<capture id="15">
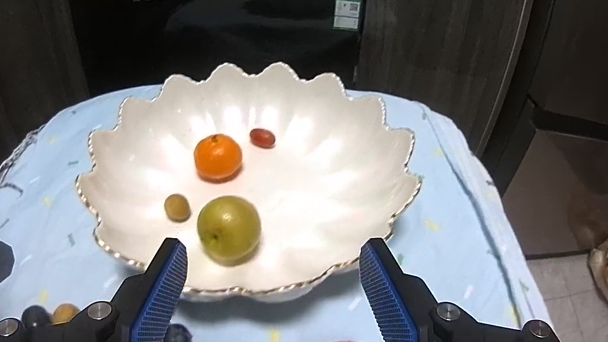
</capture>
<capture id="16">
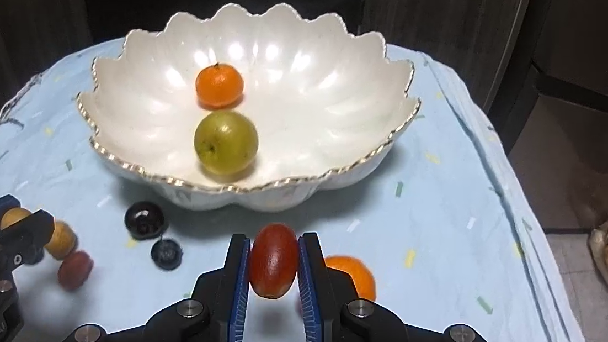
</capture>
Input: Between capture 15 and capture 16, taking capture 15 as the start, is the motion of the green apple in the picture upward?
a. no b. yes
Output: b.
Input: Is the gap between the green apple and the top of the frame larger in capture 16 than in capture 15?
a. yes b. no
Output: b.
